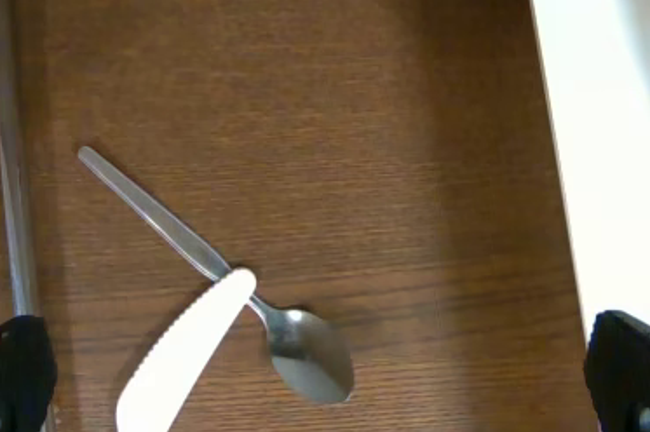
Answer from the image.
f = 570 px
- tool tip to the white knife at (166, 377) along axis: 3.3 inches
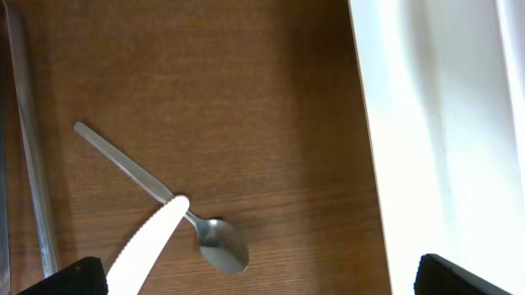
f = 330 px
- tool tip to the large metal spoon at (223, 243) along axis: 3.8 inches
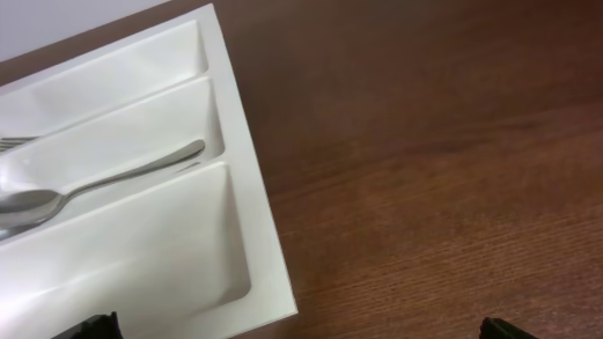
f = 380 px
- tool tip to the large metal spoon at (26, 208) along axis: 8.0 inches
